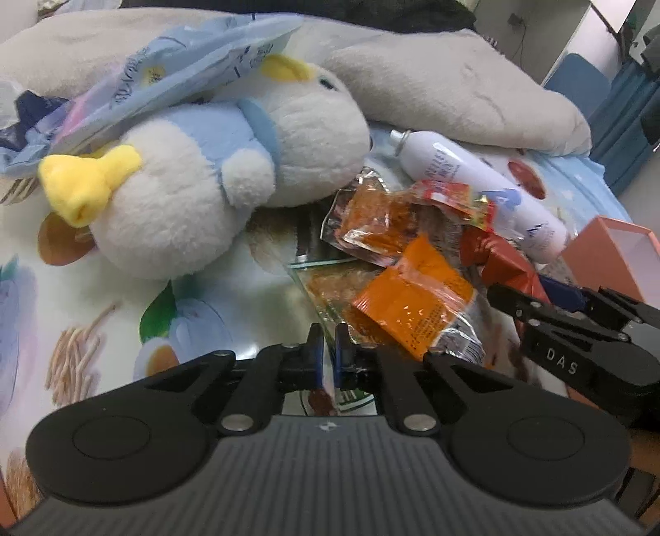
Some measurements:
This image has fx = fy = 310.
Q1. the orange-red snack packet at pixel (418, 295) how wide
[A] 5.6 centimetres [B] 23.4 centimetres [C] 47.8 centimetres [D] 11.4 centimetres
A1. A

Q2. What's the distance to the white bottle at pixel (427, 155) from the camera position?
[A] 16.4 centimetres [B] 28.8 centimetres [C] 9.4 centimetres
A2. B

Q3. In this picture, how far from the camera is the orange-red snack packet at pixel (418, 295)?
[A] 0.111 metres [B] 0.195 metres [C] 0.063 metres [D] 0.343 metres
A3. B

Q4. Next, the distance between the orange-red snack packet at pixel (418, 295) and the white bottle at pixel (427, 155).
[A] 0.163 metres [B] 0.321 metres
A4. A

